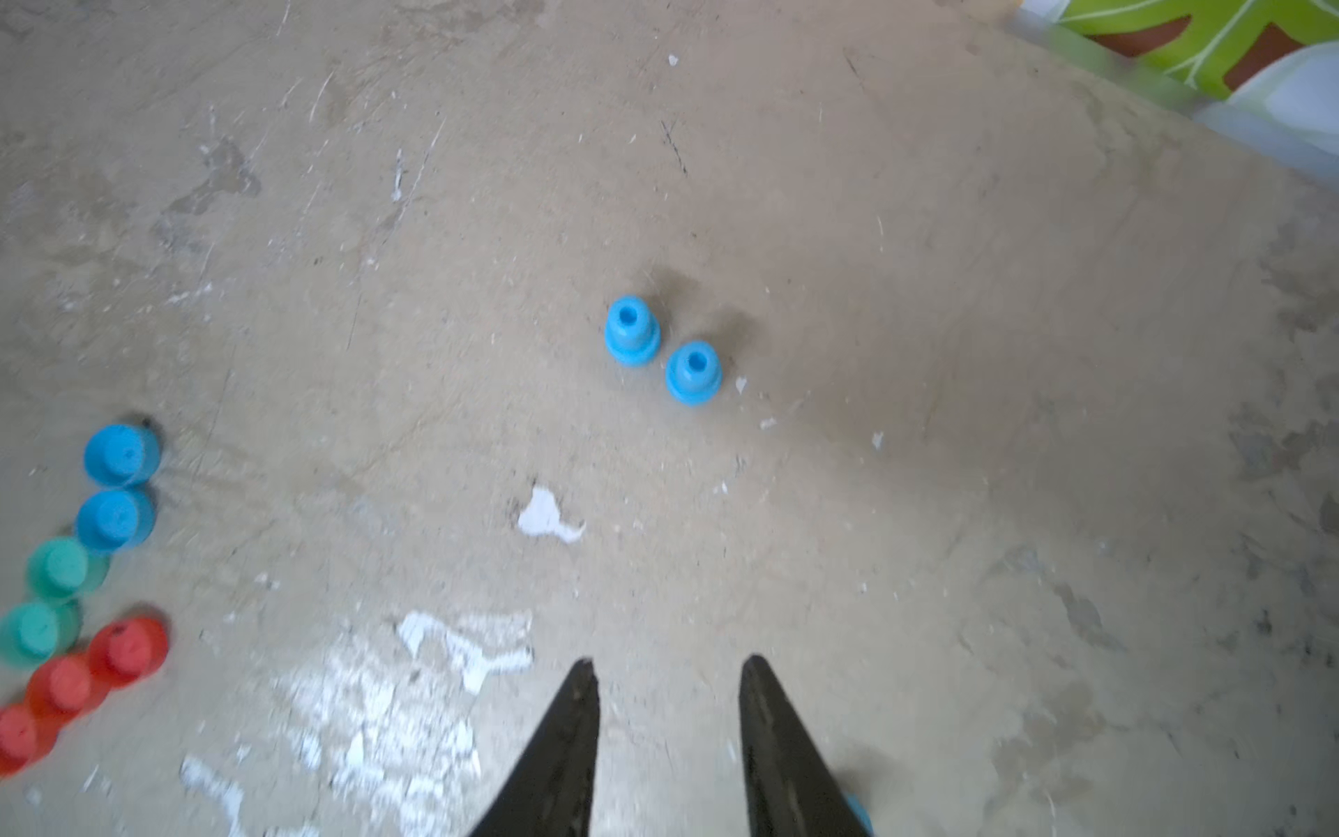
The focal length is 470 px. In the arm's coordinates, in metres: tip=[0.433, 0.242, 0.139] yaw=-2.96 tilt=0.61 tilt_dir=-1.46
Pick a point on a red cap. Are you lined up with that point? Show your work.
Red cap: pixel (127, 649)
Where the gripper would land if it went straight down: (655, 575)
Offset right in the picture ≈ -0.230 m
Offset up in the picture ≈ -0.030 m
Picture right, in the arm's axes = (cos(yaw), sin(yaw)) = (cos(-2.96), sin(-2.96)) = (-0.984, -0.181)
Picture up, in the arm's axes = (-sin(yaw), cos(yaw)) = (0.181, -0.984)
Move = offset right × picture right + offset up × picture up = -0.230 × (-0.984, -0.181) + (-0.030) × (0.181, -0.984) = (0.221, 0.071) m
New position = tip + move = (0.433, 0.242) + (0.221, 0.071) = (0.654, 0.313) m
Length of the move = √(0.221² + 0.071²) = 0.232 m
Lined up (within 0.02 m)? 0.232 ≥ 0.02, so no
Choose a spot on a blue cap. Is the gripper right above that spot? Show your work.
Blue cap: pixel (630, 326)
Where the gripper would land if it went straight down: (655, 575)
Offset right in the picture ≈ -0.013 m
Offset up in the picture ≈ 0.098 m
Picture right, in the arm's axes = (cos(yaw), sin(yaw)) = (cos(-2.96), sin(-2.96)) = (-0.984, -0.181)
Picture up, in the arm's axes = (-sin(yaw), cos(yaw)) = (0.181, -0.984)
Move = offset right × picture right + offset up × picture up = -0.013 × (-0.984, -0.181) + 0.098 × (0.181, -0.984) = (0.031, -0.094) m
New position = tip + move = (0.433, 0.242) + (0.031, -0.094) = (0.464, 0.148) m
Length of the move = √(0.031² + (-0.094)²) = 0.099 m
Lined up (within 0.02 m)? 0.099 ≥ 0.02, so no
